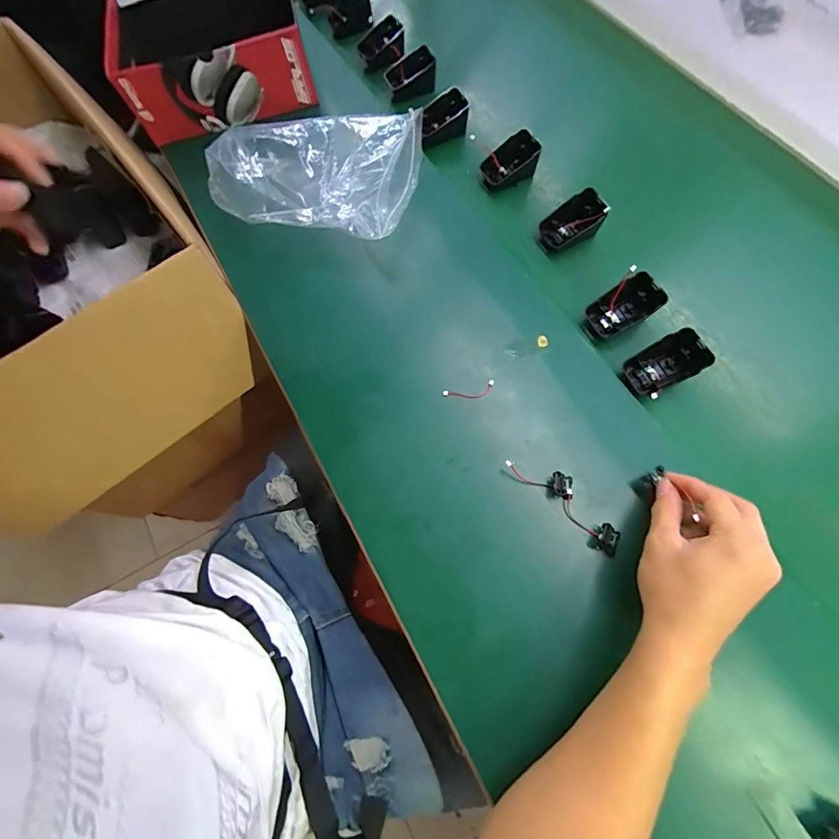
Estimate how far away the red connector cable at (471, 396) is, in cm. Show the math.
Edges: (442, 395), (494, 384)
True size ≈ 5.4 cm
Apparent size = √((494 - 442)² + (395 - 384)²) = 53 px
Focal length ≈ 400 px
Depth = focal length × true size / apparent size = 400 × 5.4 / 53 = 40.8 cm
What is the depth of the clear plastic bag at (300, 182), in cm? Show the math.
Edges: (208, 187), (419, 172)
True size ≈ 25.1 cm
Apparent size = √((419 - 208)² + (187 - 172)²) = 212 px
Depth = focal length × true size / apparent size = 400 × 25.1 / 212 = 47.4 cm
